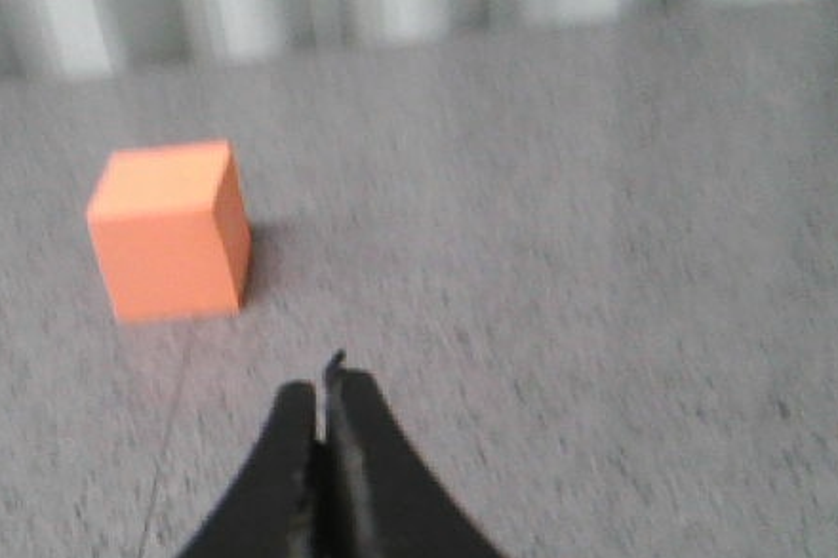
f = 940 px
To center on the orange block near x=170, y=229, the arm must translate left.
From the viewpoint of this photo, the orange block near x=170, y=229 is 0.424 m away.
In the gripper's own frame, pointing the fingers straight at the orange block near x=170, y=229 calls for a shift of 0.068 m left and 0.095 m down.
